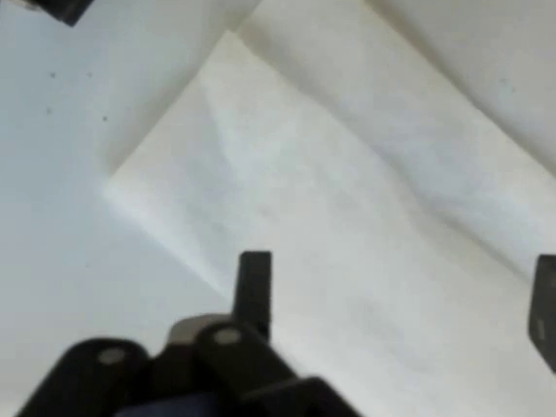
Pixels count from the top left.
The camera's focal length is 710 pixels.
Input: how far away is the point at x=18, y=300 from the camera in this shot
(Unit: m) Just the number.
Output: 0.224
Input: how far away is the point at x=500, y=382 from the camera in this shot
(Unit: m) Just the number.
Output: 0.234
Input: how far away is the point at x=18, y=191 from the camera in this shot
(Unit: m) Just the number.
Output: 0.220
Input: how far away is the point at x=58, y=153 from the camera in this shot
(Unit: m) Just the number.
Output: 0.219
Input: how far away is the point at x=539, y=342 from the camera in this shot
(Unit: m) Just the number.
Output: 0.162
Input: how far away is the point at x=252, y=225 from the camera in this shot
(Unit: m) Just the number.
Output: 0.224
